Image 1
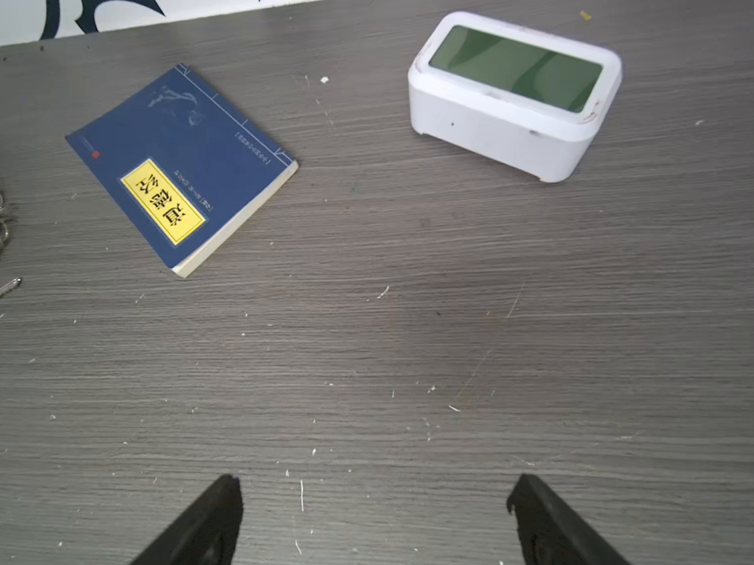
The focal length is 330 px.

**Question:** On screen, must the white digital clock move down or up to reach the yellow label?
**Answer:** Down.

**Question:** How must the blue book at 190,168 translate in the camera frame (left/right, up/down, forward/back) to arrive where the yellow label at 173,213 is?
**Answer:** 5 mm left; 41 mm down; 14 mm back.

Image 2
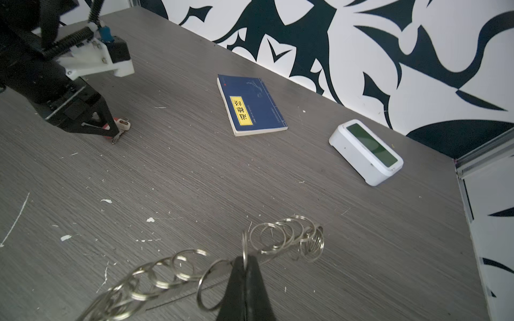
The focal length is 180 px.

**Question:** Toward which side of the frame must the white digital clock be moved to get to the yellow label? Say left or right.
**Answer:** Left.

